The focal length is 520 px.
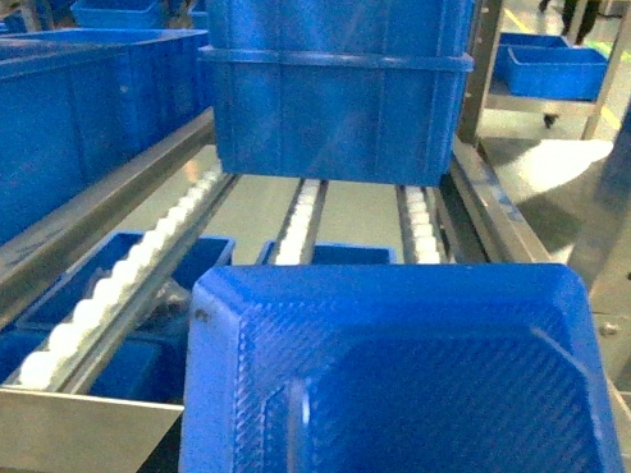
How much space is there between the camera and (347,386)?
0.204 feet

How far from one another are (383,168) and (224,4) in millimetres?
300

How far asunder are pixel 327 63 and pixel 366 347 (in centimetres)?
66.5

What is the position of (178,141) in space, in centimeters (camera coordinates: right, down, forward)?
(-22.2, -15.4, 84.9)

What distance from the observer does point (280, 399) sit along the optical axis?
62mm

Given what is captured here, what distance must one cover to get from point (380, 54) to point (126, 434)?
548mm

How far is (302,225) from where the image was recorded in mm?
615

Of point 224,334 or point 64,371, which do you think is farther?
point 64,371

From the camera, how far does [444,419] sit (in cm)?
6.2

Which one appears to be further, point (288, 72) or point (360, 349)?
point (288, 72)

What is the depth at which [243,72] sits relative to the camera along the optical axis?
0.710 m

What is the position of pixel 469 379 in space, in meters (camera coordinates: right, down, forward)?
(0.019, 0.018, 0.063)

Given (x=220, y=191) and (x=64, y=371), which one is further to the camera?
(x=220, y=191)

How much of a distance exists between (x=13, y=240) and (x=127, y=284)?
0.402 feet

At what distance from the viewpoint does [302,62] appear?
2.258 feet

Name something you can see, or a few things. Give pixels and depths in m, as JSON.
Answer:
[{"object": "roller shelf", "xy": [122, 301], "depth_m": 0.473}]

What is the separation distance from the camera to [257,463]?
0.060 metres

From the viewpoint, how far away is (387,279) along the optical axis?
0.072m
